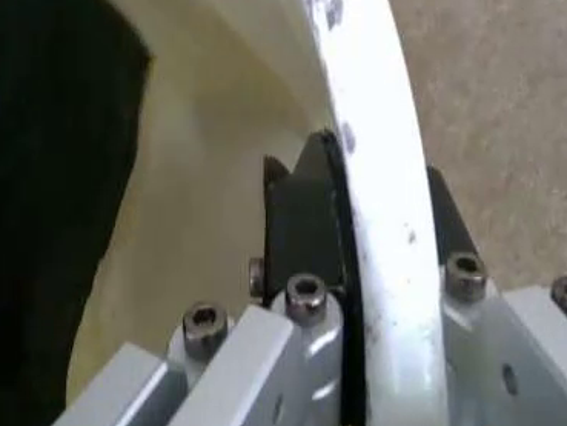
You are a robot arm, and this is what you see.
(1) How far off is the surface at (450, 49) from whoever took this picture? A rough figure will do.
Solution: 37 centimetres
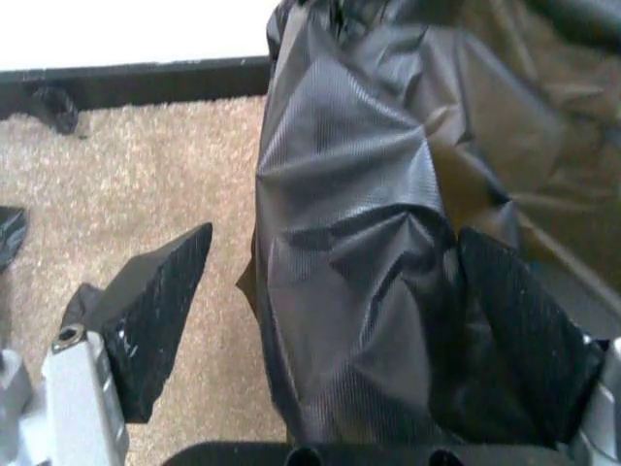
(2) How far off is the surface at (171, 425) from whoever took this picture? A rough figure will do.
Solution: 32 centimetres
